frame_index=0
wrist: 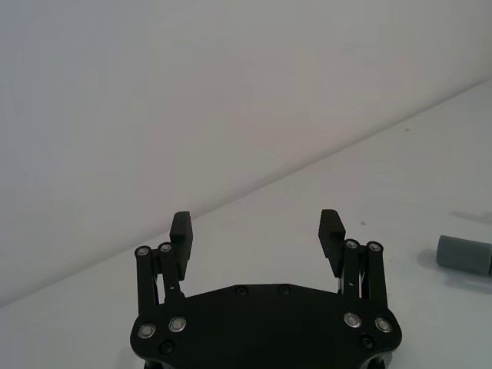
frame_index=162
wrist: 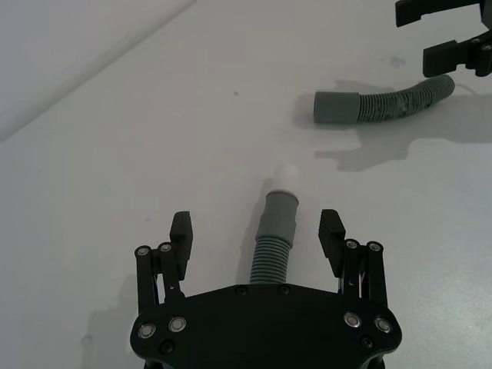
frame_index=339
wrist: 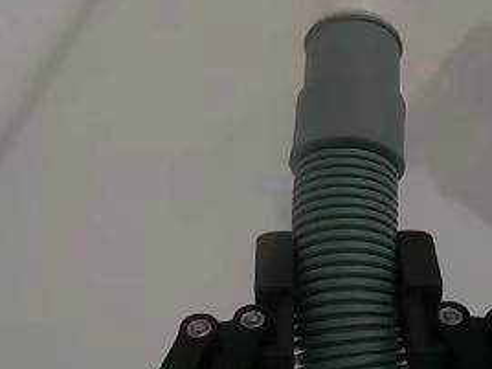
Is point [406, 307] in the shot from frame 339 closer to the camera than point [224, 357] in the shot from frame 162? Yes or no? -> No.
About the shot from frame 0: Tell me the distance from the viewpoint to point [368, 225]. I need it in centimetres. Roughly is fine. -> 34cm.
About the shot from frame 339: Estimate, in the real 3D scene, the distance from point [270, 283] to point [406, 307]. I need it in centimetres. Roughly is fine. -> 3cm.
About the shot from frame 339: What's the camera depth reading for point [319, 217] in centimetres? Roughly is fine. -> 16cm.
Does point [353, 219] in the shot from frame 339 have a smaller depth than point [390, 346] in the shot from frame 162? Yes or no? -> No.
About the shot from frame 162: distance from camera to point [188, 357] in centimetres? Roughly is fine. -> 9cm.
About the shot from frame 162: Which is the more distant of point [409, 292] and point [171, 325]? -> Point [409, 292].
